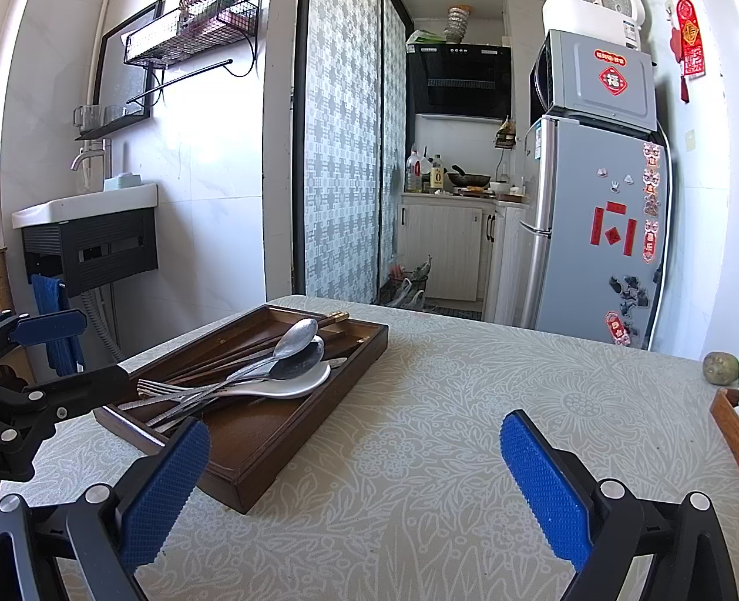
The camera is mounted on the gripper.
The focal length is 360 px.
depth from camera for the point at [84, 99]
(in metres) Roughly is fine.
Around 0.81m.
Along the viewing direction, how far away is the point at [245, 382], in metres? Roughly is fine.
About 0.29m from the camera.
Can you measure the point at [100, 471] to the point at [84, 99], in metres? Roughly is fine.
Estimated: 1.31m.
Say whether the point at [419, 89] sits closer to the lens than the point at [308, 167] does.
No.
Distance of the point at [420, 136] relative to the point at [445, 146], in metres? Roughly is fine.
It's about 0.20m.
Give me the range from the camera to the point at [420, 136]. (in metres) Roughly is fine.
2.47m or so.
